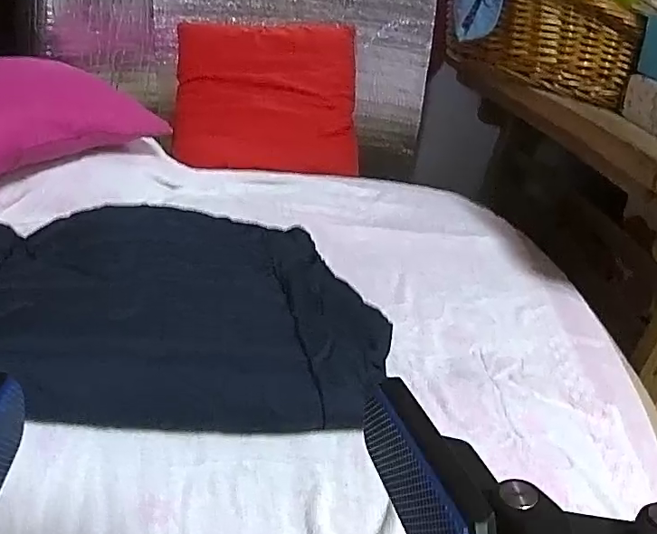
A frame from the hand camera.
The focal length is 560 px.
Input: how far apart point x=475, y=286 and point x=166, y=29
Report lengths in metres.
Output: Roughly 0.911 m.
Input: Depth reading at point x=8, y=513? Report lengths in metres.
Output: Around 0.364 m.
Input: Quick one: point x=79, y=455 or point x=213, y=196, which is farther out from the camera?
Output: Point x=213, y=196.
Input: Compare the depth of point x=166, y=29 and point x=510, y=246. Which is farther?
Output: Point x=166, y=29 is farther.
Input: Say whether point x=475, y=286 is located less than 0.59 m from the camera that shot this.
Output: No.
